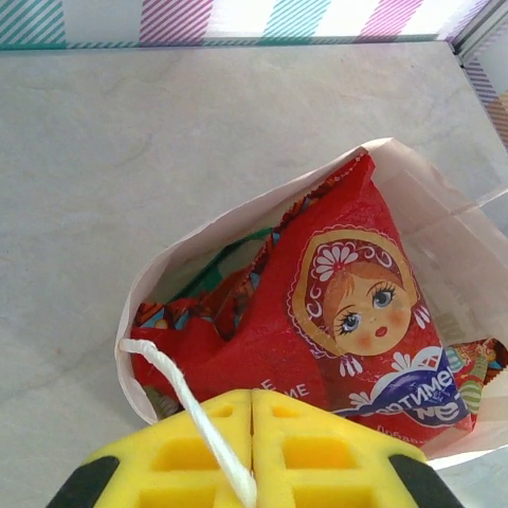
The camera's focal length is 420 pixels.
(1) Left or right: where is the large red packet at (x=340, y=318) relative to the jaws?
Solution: Right
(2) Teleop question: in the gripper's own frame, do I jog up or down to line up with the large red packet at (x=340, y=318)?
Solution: Down
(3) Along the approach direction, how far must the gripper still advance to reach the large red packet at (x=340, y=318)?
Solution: 102 mm
